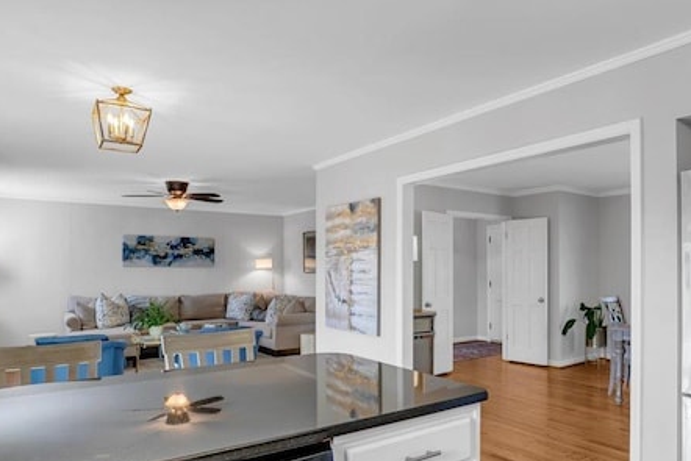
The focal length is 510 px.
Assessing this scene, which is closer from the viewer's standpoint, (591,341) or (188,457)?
(188,457)

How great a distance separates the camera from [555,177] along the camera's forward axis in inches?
242

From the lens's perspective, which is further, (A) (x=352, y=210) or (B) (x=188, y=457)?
(A) (x=352, y=210)

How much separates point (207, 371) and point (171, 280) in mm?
7320

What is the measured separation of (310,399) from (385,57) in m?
1.96

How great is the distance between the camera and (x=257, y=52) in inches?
108

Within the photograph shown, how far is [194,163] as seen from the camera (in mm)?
5531

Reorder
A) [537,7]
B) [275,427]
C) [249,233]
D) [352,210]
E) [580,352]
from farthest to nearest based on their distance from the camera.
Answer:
[249,233] > [580,352] > [352,210] > [537,7] > [275,427]

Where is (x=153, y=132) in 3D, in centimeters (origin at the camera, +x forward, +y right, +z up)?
(433, -158, 80)

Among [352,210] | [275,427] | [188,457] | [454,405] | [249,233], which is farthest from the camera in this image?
[249,233]

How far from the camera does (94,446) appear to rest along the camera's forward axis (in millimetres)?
1106

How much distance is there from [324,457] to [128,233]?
813 centimetres

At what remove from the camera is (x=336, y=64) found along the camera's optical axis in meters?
2.90

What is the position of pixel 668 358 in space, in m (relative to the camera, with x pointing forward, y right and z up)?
(2.42, 1.60, -0.64)

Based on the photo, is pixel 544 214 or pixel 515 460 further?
pixel 544 214

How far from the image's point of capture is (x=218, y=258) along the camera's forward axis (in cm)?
934

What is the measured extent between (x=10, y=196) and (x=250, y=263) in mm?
3906

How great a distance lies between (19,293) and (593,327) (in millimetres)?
8159

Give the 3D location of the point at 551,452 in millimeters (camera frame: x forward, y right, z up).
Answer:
(3447, 1456, -1573)

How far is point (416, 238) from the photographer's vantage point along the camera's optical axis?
20.8ft

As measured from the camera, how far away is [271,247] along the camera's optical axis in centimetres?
1002

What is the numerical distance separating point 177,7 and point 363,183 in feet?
8.97

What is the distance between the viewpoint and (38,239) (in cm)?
780
